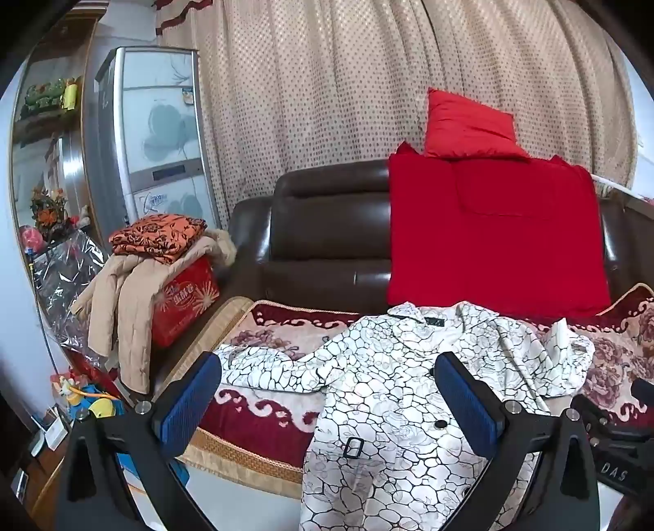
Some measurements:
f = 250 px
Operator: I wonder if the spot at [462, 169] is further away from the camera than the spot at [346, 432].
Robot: Yes
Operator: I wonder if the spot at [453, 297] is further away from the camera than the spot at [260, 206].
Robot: No
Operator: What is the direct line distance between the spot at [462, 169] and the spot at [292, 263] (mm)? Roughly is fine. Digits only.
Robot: 699
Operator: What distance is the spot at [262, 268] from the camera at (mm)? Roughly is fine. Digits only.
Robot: 941
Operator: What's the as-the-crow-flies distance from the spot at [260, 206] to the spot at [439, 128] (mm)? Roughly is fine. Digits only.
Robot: 807
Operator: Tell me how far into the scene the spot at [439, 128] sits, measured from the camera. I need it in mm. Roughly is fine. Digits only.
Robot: 745
